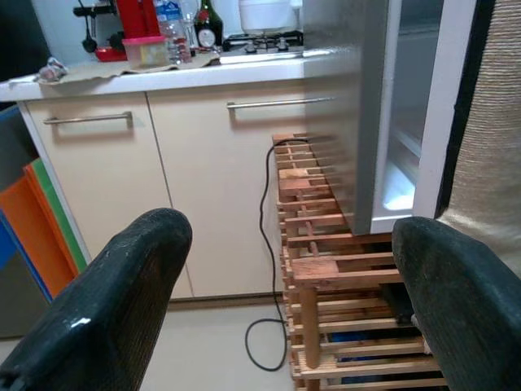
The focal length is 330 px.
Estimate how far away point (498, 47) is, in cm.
20.9
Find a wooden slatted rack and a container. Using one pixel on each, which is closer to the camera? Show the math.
Wooden slatted rack: pixel (335, 269), depth ≈ 38.8 cm
Container: pixel (147, 52), depth ≈ 78.8 cm
Depths: 38.8 < 78.8
Closer: wooden slatted rack
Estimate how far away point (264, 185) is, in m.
0.870
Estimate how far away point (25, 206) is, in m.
0.844
